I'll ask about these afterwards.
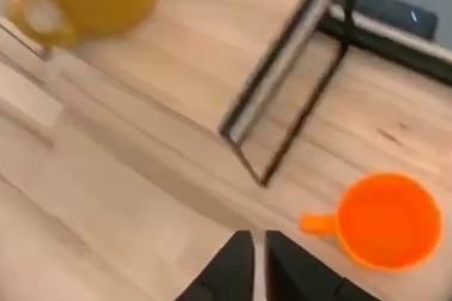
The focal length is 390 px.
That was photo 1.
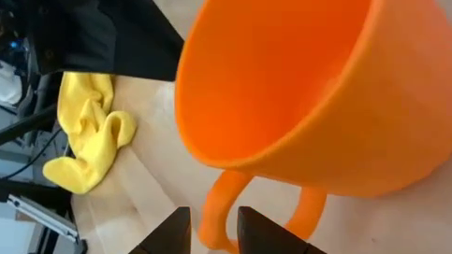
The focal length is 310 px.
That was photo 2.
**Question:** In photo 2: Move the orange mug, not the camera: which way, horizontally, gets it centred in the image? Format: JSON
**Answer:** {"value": "left"}

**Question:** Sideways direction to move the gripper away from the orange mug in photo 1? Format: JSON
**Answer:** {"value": "left"}

